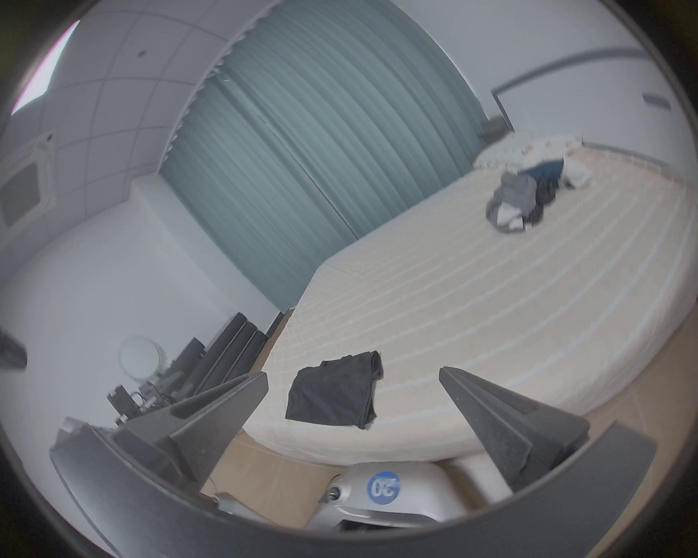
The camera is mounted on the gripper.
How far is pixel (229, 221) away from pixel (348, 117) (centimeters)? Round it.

179 centimeters.

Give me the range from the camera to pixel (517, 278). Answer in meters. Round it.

0.38 meters.

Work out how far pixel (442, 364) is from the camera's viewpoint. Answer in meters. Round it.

0.37 meters.

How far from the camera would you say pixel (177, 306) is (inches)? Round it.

67 inches.

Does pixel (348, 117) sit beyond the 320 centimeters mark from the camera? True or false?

False.

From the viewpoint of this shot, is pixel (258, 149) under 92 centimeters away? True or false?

False.

